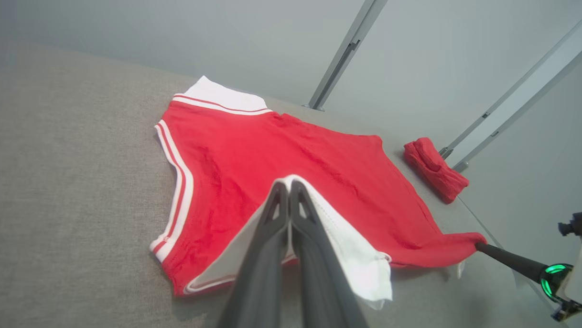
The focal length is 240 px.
- point (146, 97) z-depth: 312 mm
- point (458, 164) minus point (75, 144) depth: 1095 mm
- additional distance point (143, 75) beyond point (35, 136): 150 mm
- point (511, 80) distance from viewpoint: 1103 mm
- point (543, 45) camera range: 984 mm
- point-to-point distance point (143, 75)–point (35, 136): 186 mm
